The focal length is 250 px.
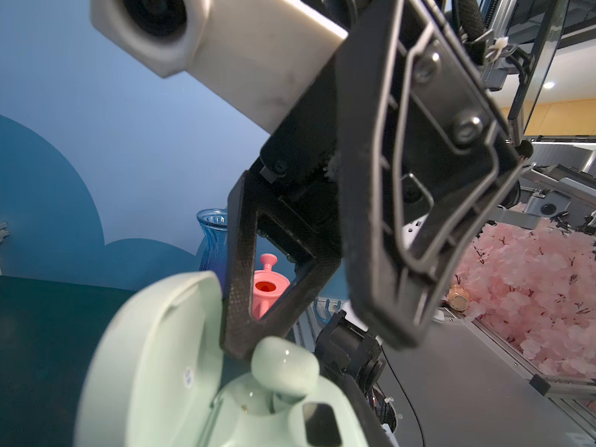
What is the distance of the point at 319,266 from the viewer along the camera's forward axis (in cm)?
13.0

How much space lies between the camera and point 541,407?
52.1 centimetres

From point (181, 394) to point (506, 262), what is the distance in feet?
3.17

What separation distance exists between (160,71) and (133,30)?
0.47 inches

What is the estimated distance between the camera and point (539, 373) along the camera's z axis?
62.8 cm

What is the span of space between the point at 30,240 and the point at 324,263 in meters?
0.74

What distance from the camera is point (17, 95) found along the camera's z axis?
45.8cm

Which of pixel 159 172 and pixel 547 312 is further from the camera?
pixel 547 312

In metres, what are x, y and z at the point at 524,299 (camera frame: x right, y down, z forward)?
(0.615, 0.196, 0.741)

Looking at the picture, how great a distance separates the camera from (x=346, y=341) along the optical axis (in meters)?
0.35

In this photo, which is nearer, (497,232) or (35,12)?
(35,12)

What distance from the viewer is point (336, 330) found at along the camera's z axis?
36.2 centimetres

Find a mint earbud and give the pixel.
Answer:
(285, 368)

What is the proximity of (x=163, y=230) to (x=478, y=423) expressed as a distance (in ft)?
2.38

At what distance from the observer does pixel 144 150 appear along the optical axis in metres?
0.53

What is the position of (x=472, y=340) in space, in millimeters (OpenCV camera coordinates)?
(454, 290, 689)

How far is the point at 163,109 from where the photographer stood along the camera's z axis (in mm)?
518

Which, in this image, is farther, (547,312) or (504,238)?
(504,238)
